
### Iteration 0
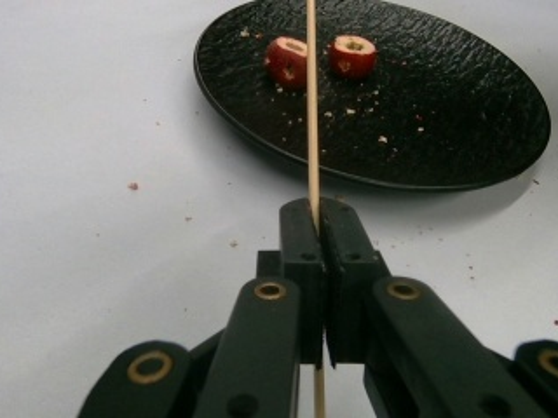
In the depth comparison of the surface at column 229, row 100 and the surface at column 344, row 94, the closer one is the surface at column 229, row 100.

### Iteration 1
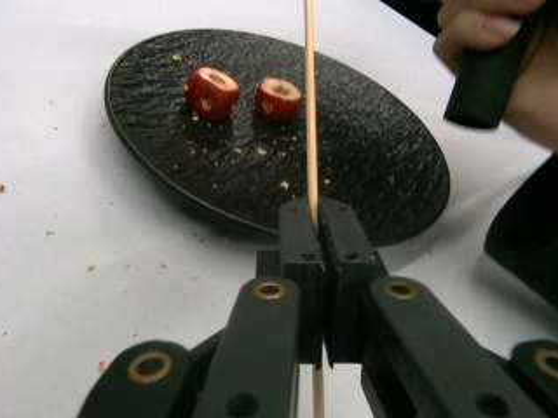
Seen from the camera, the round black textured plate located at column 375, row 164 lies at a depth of 238 millimetres.
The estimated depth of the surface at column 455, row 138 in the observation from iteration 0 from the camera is 208 millimetres.
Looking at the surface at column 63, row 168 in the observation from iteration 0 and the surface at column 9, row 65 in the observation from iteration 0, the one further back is the surface at column 9, row 65 in the observation from iteration 0.

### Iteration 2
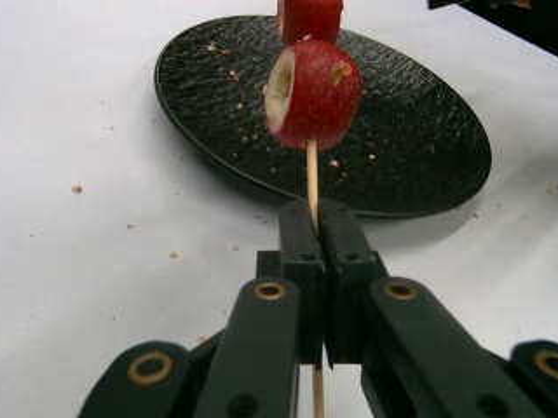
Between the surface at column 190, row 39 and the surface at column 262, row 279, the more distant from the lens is the surface at column 190, row 39.
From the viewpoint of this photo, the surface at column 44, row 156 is 180 millimetres away.

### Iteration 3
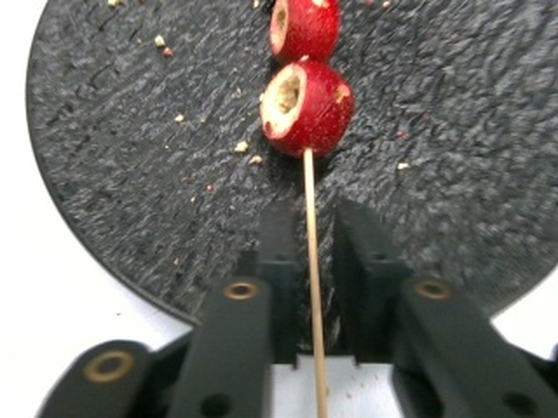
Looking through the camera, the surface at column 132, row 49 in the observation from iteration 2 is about 262 millimetres away.
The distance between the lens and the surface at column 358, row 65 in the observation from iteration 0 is 231 millimetres.
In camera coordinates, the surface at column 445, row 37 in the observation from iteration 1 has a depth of 171 millimetres.
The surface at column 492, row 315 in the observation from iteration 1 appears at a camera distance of 191 millimetres.
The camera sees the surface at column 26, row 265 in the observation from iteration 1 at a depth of 139 millimetres.
